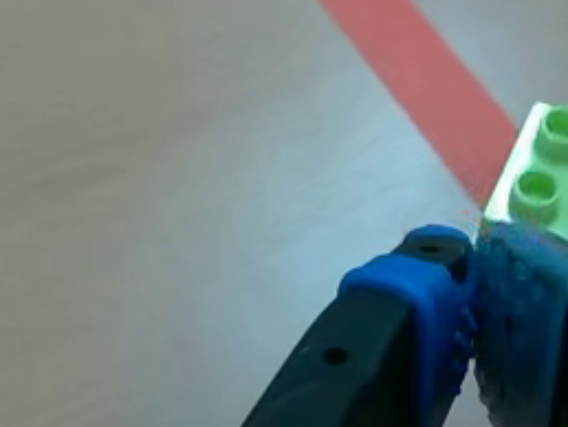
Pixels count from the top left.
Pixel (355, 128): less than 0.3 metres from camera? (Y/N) Y
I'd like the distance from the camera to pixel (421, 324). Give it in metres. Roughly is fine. Somewhere near 0.10 metres.
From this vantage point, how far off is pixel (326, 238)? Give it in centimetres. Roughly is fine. 17 centimetres from the camera.
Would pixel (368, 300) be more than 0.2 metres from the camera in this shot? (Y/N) N
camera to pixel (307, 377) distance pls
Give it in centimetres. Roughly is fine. The depth is 9 centimetres.
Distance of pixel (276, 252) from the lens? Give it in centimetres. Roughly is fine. It's 17 centimetres away.
